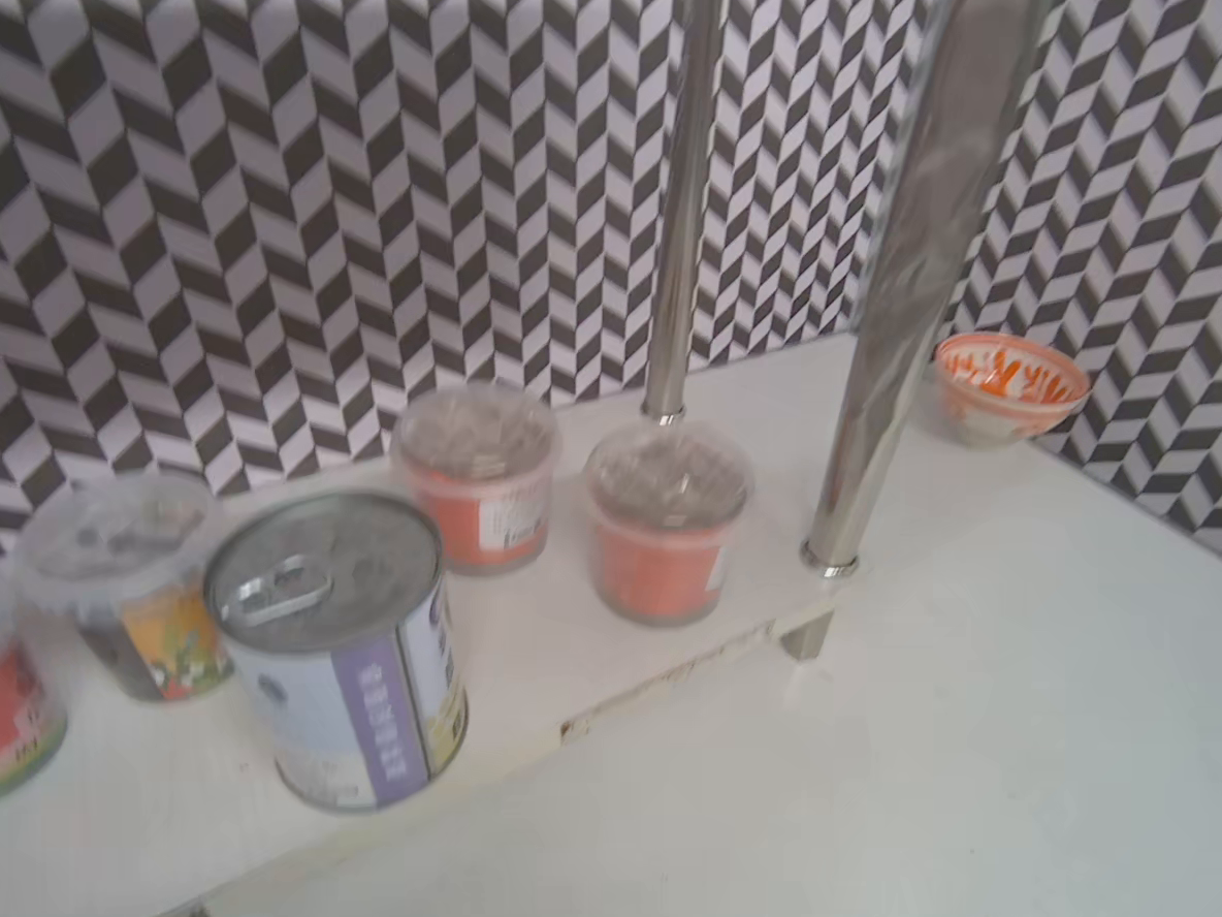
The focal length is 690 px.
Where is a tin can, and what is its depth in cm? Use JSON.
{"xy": [326, 589], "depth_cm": 22.5}
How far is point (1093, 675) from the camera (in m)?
0.41
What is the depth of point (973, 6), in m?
0.23
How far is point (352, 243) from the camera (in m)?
0.47
